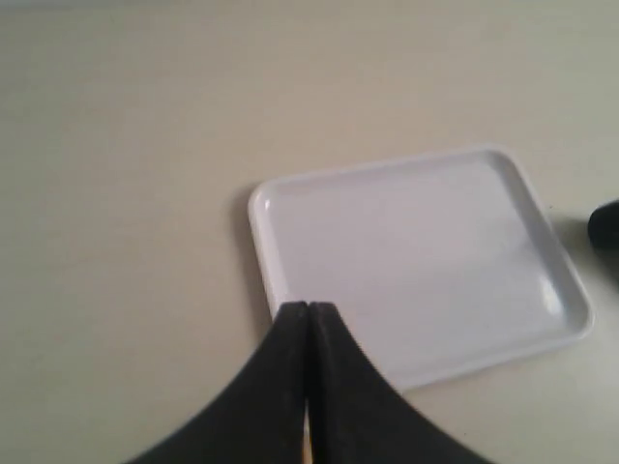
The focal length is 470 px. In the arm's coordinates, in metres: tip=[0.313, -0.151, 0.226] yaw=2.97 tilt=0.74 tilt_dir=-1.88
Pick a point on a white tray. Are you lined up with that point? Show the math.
White tray: at (435, 251)
Going straight down, the gripper lands at: (267, 375)
Offset right in the image ≈ 0.141 m
Offset up in the image ≈ 0.103 m
Image right, in the arm's axes = (cos(yaw), sin(yaw)) = (cos(2.97), sin(2.97)) = (-0.985, 0.171)
Image up, in the arm's axes = (-sin(yaw), cos(yaw)) = (-0.171, -0.985)
Move = offset right · image right + offset up · image up = 0.141 · (-0.985, 0.171) + 0.103 · (-0.171, -0.985) = (-0.156, -0.077) m
Goal = tip + move = (0.313, -0.151) + (-0.156, -0.077) = (0.157, -0.228) m
Distance to move = √((-0.156)² + (-0.077)²) = 0.174 m
Lined up (within 0.02 m)? 0.174 ≥ 0.02, so no
